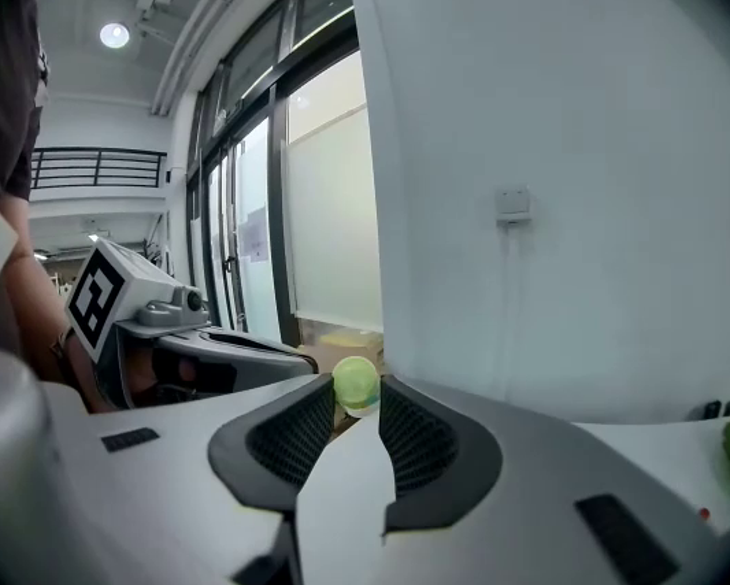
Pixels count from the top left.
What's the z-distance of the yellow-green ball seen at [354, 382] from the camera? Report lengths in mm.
111 mm.

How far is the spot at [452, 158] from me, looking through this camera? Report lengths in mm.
471 mm.

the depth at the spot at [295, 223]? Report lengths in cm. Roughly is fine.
134 cm.

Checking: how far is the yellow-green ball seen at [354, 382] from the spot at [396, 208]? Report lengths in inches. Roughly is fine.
22 in.

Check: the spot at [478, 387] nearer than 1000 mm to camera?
Yes.

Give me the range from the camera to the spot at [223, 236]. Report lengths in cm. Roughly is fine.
181 cm.

